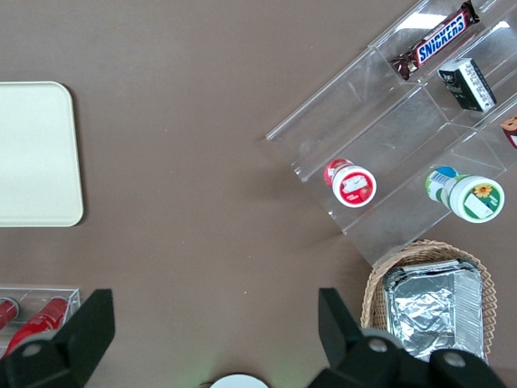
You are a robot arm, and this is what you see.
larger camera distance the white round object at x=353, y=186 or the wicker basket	the wicker basket
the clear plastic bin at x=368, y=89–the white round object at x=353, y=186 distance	236 mm
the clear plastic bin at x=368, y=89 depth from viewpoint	590 mm
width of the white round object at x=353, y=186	50 mm
